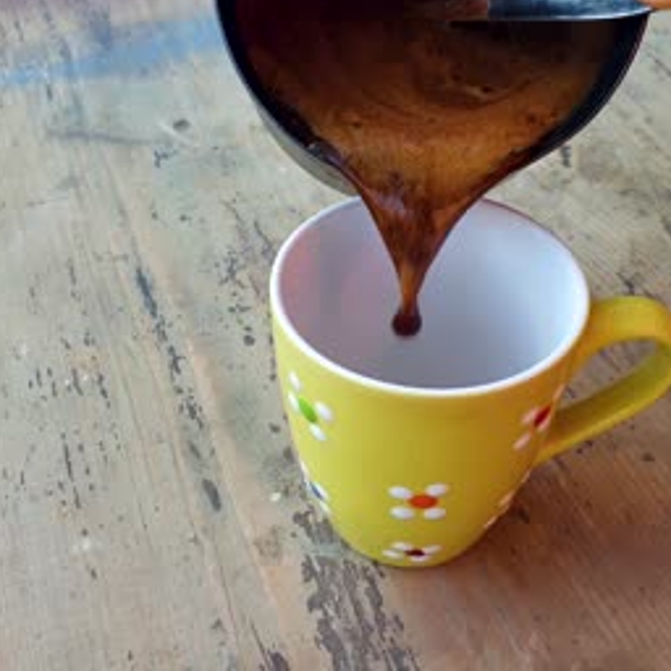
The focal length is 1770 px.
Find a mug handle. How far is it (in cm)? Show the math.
Position in the image: (627, 386)
Edges: (541, 462), (661, 305)
Apparent span = sqrt((661 - 541)^2 + (462 - 305)^2) = 198 px
Real span ≈ 5.2 cm
Distance from the camera = focal length * real span / apparent span = 1770 * 5.2 / 198 = 46.5 cm
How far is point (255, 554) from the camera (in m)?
0.485
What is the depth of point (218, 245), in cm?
57.4
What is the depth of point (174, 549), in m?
0.484
